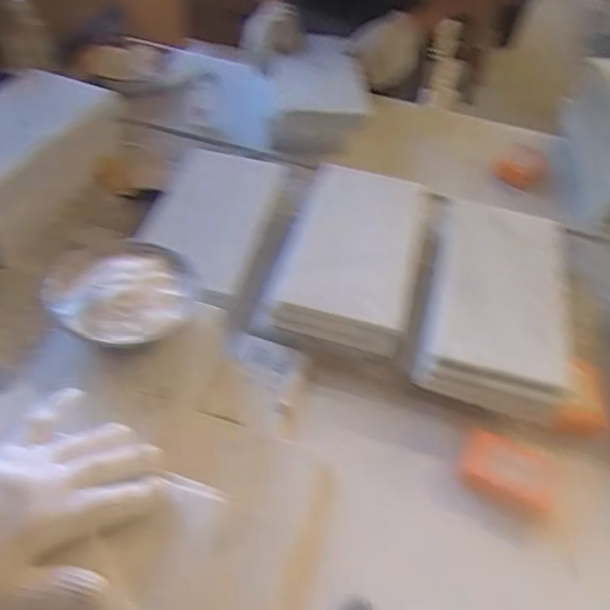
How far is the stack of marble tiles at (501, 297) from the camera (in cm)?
74.9
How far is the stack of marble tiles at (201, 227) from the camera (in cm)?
92.7
